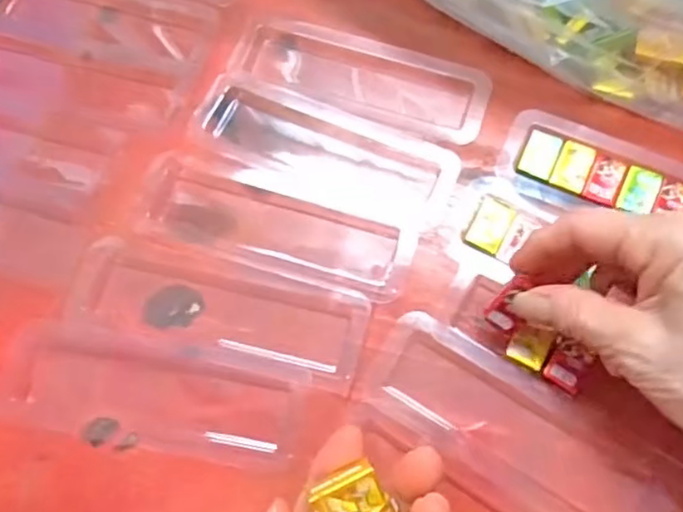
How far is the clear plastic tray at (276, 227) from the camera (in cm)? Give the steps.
Opposite edges: (147, 180), (411, 259)
Real size ≈ 13.6 cm
Size in pixels = √((411 − 147)² + (259 − 180)²) = 276 px
Focal length ≈ 630 px
Distance from the camera = focal length × real size / size in pixels = 630 × 13.6 / 276 = 31.0 cm
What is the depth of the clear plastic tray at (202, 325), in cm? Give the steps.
Opposite edges: (76, 273), (362, 348)
Real size ≈ 13.9 cm
Size in pixels = √((362 − 76)² + (348 − 273)²) = 296 px
Distance from the camera = focal length × real size / size in pixels = 630 × 13.9 / 296 = 29.6 cm
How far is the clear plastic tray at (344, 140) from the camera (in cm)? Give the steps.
Opposite edges: (206, 95), (452, 189)
Real size ≈ 13.7 cm
Size in pixels = √((452 − 206)² + (189 − 95)²) = 263 px
Distance from the camera = focal length × real size / size in pixels = 630 × 13.7 / 263 = 32.8 cm
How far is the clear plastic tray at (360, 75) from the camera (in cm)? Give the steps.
Opposite edges: (239, 42), (484, 114)
Real size ≈ 13.9 cm
Size in pixels = √((484 − 239)² + (114 − 42)²) = 255 px
Distance from the camera = focal length × real size / size in pixels = 630 × 13.9 / 255 = 34.3 cm
